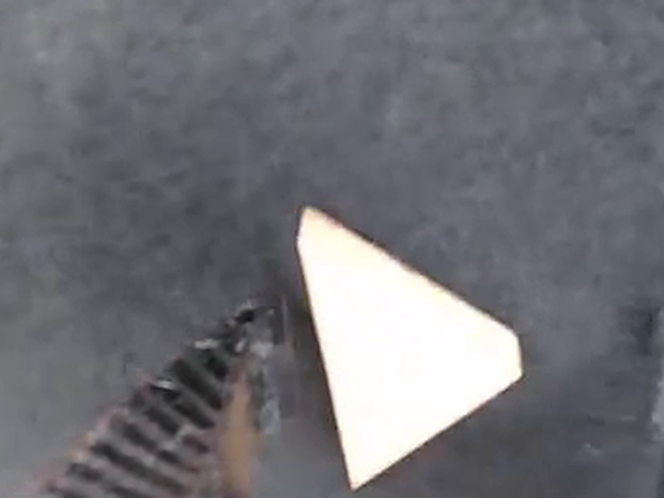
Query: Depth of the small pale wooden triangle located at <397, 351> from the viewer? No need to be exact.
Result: approx. 12 cm
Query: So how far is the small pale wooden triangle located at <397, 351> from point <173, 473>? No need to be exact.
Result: approx. 4 cm
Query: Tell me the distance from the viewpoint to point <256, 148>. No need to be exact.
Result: approx. 11 cm
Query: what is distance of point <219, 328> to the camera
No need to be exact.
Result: approx. 12 cm
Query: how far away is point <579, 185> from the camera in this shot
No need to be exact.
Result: approx. 11 cm
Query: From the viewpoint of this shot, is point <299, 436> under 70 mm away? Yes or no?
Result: no
